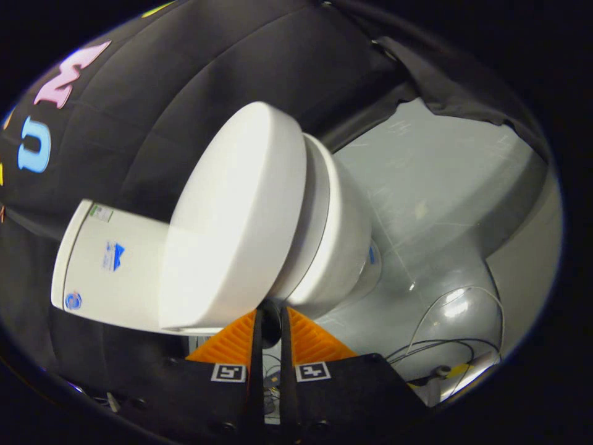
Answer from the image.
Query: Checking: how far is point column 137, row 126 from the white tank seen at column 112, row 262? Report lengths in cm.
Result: I'd say 51.3 cm.
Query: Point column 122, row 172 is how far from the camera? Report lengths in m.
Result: Looks like 0.544 m.
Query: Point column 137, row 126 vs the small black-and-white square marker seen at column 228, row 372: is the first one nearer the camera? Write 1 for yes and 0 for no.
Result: 0
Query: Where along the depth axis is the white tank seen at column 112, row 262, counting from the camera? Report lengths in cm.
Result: 32.4 cm, roughly.
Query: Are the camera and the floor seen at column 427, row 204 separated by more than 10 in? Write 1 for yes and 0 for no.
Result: 1
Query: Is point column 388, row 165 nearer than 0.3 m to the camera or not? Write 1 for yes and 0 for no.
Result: 0
